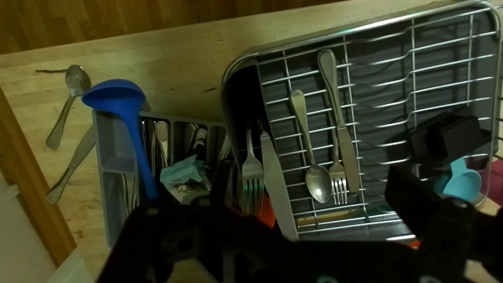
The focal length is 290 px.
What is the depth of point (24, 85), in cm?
51.1
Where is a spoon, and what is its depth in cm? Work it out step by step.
Location: (318, 182)
Opposite edges: (292, 92), (324, 202)
Size in the image = sqrt((324 - 292)^2 + (202 - 92)^2) = 115 px
Real size ≈ 19.1 cm
Depth = focal length * real size / size in the image = 290 * 19.1 / 115 = 48.2 cm
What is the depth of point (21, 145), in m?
1.631
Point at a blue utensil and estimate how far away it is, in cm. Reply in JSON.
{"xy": [116, 96], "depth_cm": 44.4}
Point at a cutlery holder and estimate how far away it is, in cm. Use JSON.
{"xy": [418, 56], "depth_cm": 40.8}
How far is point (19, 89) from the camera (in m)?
0.515
